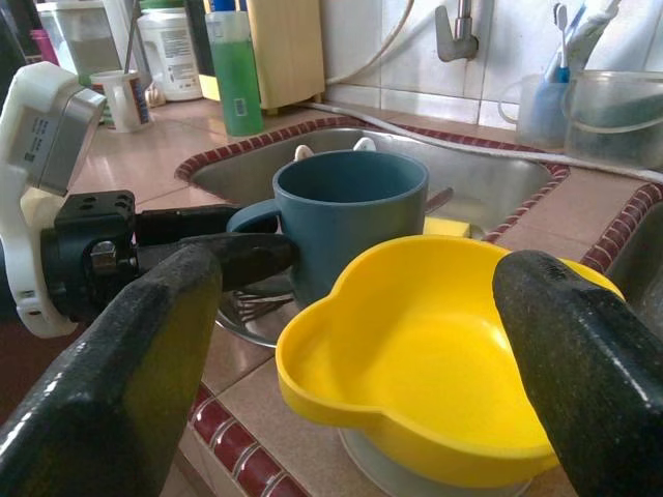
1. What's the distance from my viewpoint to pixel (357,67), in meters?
0.762 m from the camera.
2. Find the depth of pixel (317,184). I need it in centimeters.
Roughly 25.9 cm.
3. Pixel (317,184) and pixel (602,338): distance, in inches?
I'd say 8.2 in.
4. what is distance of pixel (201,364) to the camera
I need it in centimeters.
8.6 cm.
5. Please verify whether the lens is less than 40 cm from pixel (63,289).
yes
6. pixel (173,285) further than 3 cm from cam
yes
